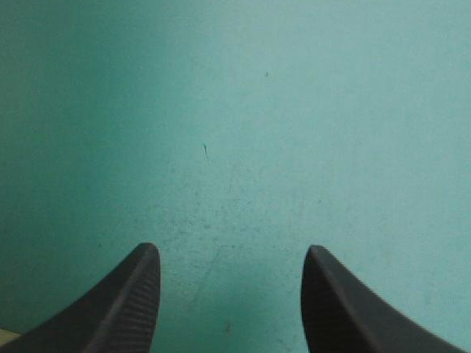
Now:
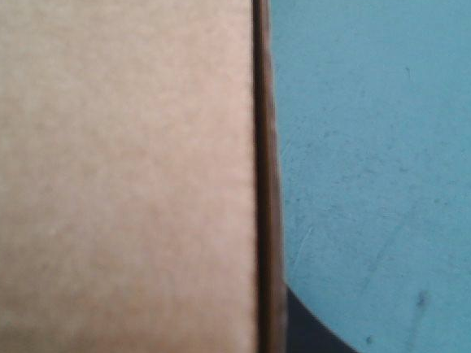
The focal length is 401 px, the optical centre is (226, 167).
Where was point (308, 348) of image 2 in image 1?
on the gripper
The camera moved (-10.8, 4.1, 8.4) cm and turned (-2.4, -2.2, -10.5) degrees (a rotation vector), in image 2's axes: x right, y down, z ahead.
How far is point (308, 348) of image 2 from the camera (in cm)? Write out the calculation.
In image 1: it moves with the camera, so can't triangulate
Estimated depth ≈ 7.0 cm
